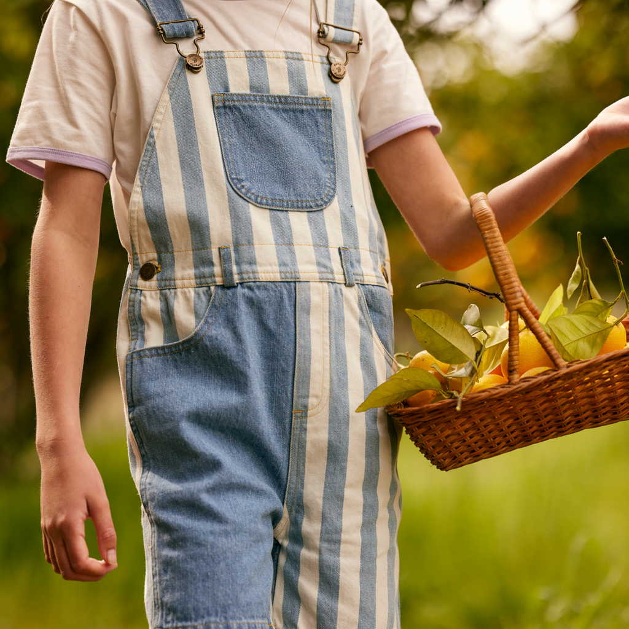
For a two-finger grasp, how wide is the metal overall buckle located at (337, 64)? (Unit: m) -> 0.037 metres
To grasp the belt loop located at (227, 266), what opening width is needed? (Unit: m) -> 0.013 metres
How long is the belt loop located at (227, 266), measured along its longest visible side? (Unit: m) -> 0.045 metres
